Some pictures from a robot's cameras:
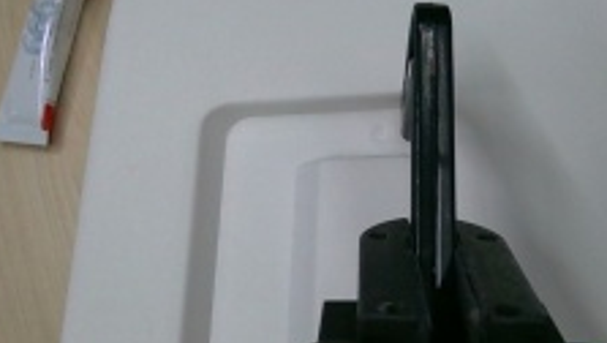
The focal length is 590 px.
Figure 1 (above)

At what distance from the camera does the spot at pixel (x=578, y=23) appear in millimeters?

about 133 millimeters

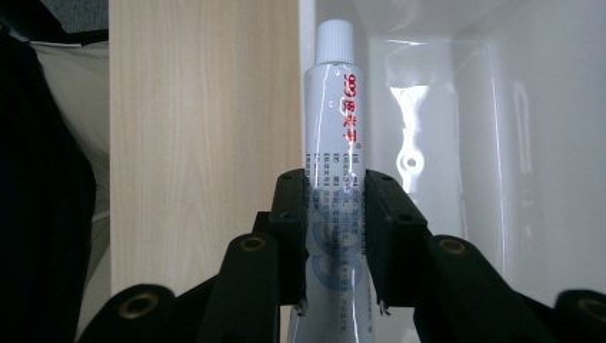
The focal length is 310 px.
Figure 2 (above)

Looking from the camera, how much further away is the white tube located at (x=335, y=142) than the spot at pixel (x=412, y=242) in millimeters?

about 23 millimeters

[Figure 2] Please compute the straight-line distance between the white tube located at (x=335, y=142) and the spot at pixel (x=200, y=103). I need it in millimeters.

about 203 millimeters

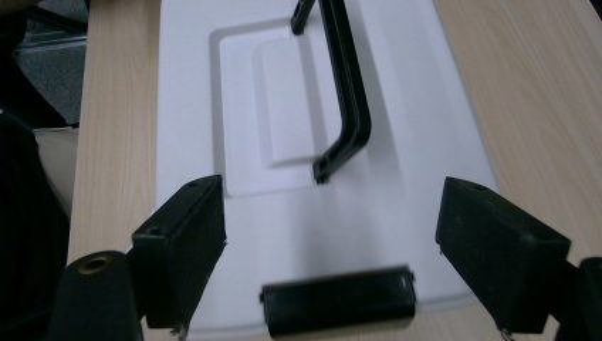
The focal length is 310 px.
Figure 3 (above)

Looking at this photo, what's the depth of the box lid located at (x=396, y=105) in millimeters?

about 169 millimeters

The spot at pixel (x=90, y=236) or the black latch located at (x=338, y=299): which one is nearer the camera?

the black latch located at (x=338, y=299)

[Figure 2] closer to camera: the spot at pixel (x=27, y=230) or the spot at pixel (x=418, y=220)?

the spot at pixel (x=418, y=220)

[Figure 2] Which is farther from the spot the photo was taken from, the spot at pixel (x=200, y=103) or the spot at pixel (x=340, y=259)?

the spot at pixel (x=200, y=103)

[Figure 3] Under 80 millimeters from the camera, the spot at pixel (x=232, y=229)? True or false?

false

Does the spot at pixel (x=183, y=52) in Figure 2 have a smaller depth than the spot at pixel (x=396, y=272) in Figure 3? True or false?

false

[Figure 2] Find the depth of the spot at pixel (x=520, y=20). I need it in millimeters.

about 243 millimeters

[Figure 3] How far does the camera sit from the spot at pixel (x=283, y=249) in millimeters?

about 148 millimeters

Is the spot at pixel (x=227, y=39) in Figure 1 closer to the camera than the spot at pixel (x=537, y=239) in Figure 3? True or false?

false

